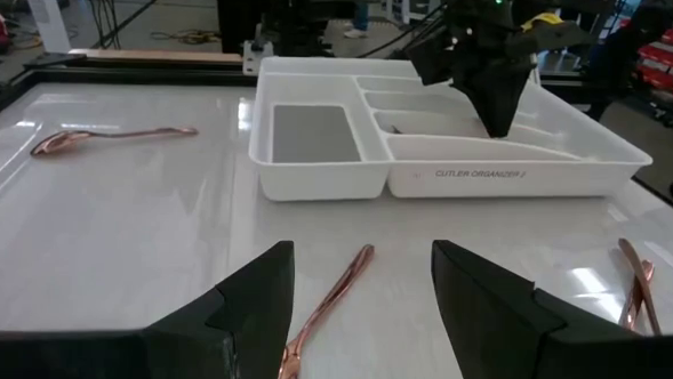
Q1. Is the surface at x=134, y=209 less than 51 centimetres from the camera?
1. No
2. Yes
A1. 2

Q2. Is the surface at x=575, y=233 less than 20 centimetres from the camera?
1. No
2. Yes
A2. 1

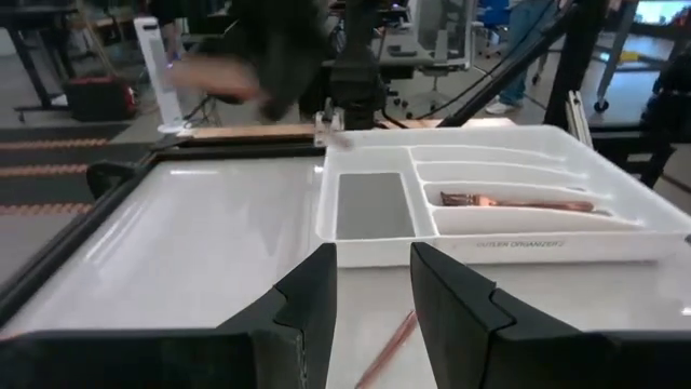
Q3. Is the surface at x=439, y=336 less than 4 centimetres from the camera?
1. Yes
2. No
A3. 2

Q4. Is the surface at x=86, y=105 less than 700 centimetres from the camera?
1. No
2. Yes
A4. 2

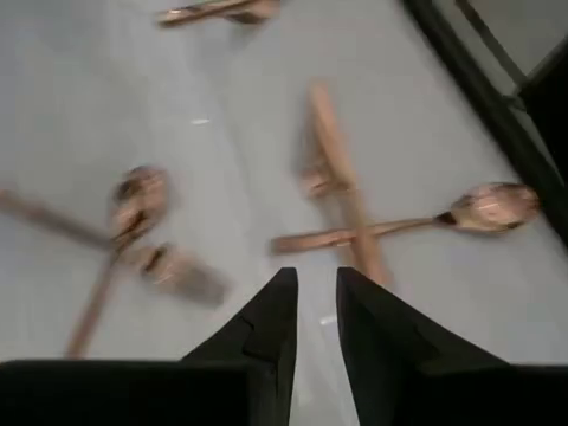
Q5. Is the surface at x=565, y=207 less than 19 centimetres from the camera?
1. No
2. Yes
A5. 1

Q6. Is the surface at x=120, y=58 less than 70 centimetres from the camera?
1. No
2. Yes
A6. 2

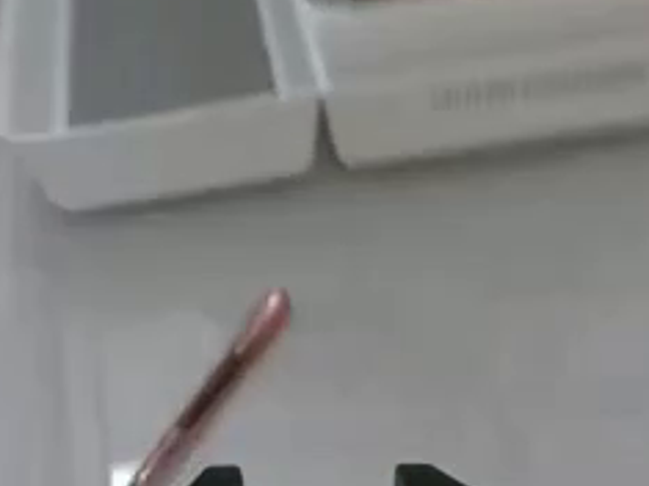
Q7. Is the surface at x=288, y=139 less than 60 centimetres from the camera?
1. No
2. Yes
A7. 2

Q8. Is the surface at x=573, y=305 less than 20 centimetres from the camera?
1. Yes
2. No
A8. 2

